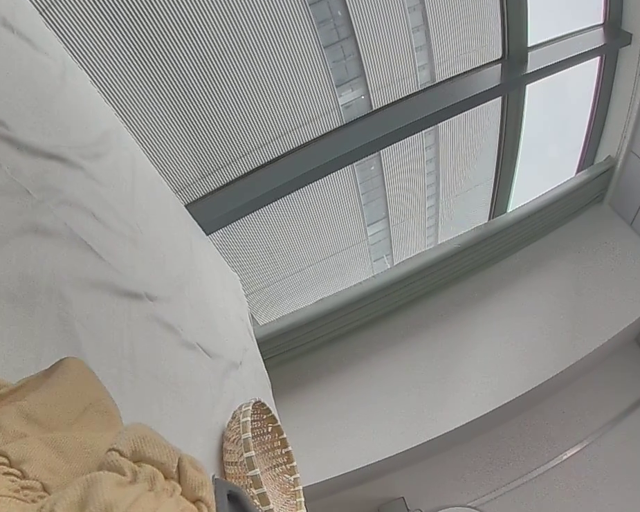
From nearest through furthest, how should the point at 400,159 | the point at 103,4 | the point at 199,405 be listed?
the point at 199,405, the point at 103,4, the point at 400,159

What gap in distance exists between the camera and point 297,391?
6.959ft

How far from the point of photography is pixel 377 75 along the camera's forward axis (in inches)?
56.82

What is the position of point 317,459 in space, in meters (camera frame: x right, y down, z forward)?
(0.042, 1.132, 1.880)

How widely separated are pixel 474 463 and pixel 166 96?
110.89 inches

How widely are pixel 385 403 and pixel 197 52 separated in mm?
1921

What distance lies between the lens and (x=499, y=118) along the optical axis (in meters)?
1.831

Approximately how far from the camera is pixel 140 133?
115.1cm

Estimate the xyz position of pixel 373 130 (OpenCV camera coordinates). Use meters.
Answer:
(0.233, -0.509, 1.500)

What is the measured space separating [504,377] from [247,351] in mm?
1567

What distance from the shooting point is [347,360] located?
2.185 m

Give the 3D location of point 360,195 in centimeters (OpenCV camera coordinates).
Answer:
(19.0, -27.8, 172.5)

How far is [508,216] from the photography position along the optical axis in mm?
2186

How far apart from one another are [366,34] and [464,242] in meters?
1.264

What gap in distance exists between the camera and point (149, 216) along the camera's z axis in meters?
0.793

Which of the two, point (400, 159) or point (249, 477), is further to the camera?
point (400, 159)

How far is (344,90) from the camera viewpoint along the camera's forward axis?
4.678 feet

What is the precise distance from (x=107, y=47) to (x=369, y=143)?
1.025 metres

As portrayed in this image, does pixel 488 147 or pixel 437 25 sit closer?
pixel 437 25

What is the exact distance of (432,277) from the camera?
2.183 meters

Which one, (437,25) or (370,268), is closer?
(437,25)

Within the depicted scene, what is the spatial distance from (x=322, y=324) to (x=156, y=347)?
159.4 cm

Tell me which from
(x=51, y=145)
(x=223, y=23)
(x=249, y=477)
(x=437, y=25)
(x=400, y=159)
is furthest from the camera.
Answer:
(x=400, y=159)
